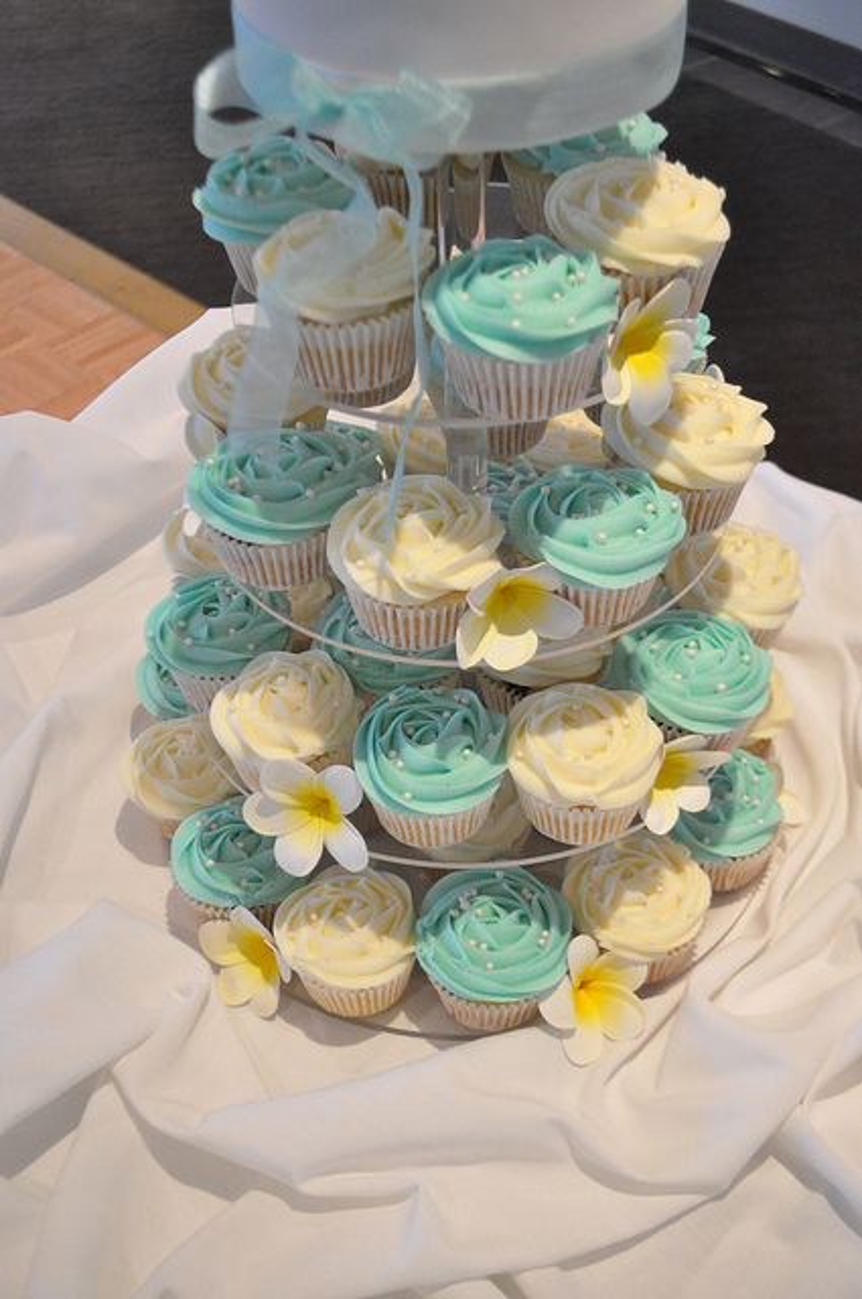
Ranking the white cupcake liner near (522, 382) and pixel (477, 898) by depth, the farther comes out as pixel (477, 898).
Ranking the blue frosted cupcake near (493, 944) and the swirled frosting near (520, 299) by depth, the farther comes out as the blue frosted cupcake.
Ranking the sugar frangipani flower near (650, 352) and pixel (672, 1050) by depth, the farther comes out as pixel (672, 1050).
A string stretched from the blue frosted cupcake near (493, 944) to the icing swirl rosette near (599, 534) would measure 8 inches.
